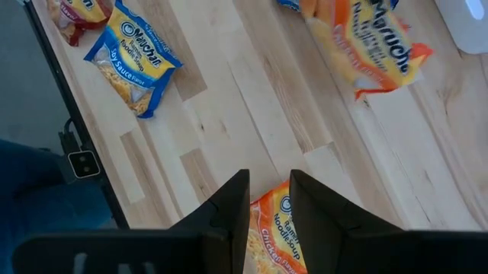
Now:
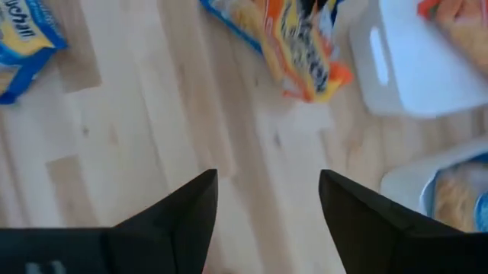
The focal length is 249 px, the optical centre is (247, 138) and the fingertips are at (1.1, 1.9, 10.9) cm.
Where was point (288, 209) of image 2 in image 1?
[388, 165]
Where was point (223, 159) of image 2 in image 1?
[317, 129]
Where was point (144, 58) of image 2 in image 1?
[235, 59]
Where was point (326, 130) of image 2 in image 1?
[416, 83]
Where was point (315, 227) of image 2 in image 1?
[425, 177]
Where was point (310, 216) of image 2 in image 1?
[419, 165]
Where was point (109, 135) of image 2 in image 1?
[220, 128]
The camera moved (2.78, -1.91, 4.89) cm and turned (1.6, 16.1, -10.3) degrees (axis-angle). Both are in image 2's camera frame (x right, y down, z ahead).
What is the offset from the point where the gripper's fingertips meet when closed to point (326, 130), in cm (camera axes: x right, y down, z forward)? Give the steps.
Same point in image 1: (416, 83)
Lens distortion: small
With the camera's turn undone = (416, 83) rotated by (-1.6, -16.1, 10.3) degrees = (333, 118)
Parallax in y = 118 - 130 = -12 px
Pixels from centre = 118 - 138 = -20 px
Depth = (focal length * move down - pixels from centre * move ahead) / parallax = (249 * (-1.91) - (-20) * 4.89) / (-12) = (-475.59 - (-97.8)) / (-12) = -377.79 / (-12) = 31.5 cm
Right of the camera = (x - centre x) * depth / focal length = (326 - 247) * 31.5 / 249 = 10.0 cm
Down from the camera = (y - centre y) * depth / focal length = (130 - 138) * 31.5 / 249 = -1.0 cm
Offset = (right, down, depth) - fingertips = (10.0, -1.0, 31.5) - (1.1, 1.9, 10.9) = (8.9, -2.9, 20.6) cm
Between the fingers? no
